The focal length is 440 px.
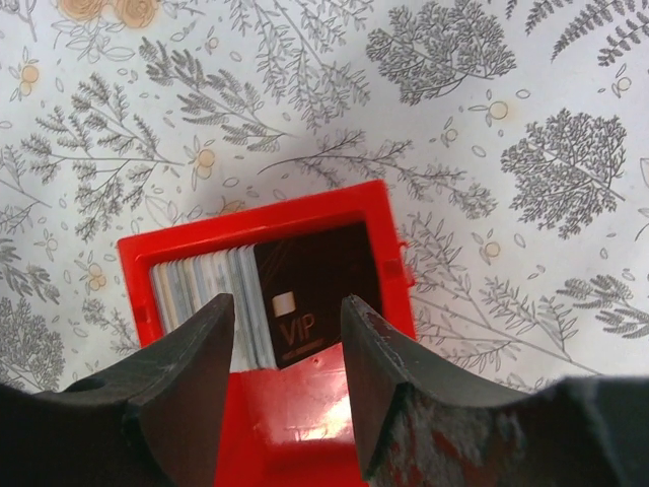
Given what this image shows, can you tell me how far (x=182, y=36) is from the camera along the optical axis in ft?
0.838

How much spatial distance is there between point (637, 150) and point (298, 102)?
172 millimetres

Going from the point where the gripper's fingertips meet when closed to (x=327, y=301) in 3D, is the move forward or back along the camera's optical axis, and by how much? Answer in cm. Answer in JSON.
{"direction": "forward", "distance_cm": 4.5}

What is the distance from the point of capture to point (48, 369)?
28.8 cm

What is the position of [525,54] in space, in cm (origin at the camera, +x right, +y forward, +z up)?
(10.1, 23.0, 9.5)

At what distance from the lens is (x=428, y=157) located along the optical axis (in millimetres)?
240

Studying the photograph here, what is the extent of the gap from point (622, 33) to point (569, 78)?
0.096 feet

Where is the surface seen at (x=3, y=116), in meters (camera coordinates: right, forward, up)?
(-0.217, 0.278, 0.086)

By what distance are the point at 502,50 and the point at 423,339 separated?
0.157 m

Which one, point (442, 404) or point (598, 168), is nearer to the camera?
point (442, 404)

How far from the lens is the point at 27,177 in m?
0.279

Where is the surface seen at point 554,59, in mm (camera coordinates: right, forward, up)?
(114, 228, 92)

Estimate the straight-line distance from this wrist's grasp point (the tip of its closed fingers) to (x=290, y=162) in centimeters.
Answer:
12.3

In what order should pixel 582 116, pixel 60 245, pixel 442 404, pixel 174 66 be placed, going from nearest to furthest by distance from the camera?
pixel 442 404 → pixel 582 116 → pixel 174 66 → pixel 60 245

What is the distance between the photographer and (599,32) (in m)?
0.224

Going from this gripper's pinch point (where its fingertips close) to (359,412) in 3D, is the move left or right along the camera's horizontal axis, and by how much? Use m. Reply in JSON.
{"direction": "right", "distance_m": 0.022}

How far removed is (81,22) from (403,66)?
20.2 cm

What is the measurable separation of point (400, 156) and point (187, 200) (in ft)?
0.420

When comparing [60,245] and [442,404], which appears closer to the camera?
[442,404]

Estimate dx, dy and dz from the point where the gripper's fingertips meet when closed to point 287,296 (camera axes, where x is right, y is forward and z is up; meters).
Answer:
(-0.003, 0.034, -0.002)

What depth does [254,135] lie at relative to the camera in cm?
25.4

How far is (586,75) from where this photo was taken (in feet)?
0.743

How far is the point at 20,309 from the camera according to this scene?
0.943 ft

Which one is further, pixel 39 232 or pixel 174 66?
pixel 39 232

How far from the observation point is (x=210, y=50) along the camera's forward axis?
0.254 meters

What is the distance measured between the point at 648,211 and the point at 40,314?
1.199 ft

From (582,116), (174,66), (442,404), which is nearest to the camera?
(442,404)
